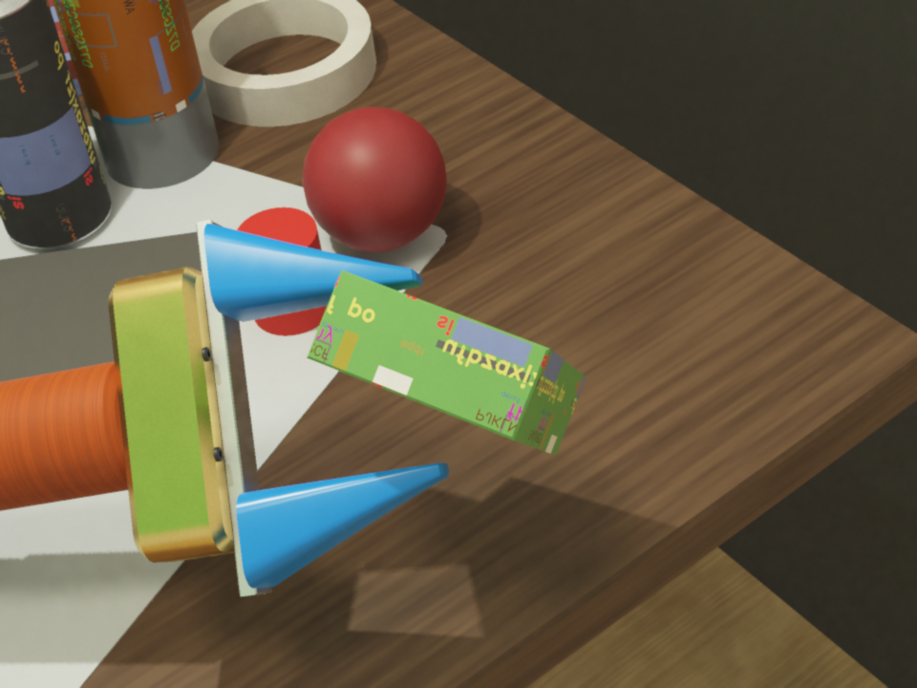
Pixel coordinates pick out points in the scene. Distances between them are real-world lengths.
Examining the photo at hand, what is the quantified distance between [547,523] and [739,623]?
0.728 metres

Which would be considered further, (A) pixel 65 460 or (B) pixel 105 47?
(B) pixel 105 47

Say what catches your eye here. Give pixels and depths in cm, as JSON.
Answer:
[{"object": "ball", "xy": [374, 179], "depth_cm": 66.8}, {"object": "box", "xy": [448, 362], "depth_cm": 46.1}]

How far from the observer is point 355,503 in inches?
19.43

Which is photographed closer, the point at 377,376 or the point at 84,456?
the point at 377,376

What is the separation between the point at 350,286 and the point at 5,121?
0.930 feet

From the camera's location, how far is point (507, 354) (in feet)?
1.499

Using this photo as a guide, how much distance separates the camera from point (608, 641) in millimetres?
1268

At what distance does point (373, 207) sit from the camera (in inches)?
26.44

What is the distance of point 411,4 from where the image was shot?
129.6 cm

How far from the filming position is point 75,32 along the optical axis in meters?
0.709

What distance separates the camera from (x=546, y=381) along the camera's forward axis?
0.469m

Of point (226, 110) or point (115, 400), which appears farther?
point (226, 110)

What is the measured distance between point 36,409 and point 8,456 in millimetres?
19

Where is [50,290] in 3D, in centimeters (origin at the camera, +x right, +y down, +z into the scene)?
(-19.2, -2.5, 71.0)

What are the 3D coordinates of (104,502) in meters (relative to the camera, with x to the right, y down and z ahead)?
(-0.145, 0.065, 0.617)

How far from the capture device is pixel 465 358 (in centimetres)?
46.0

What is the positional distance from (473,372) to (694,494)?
0.169 m
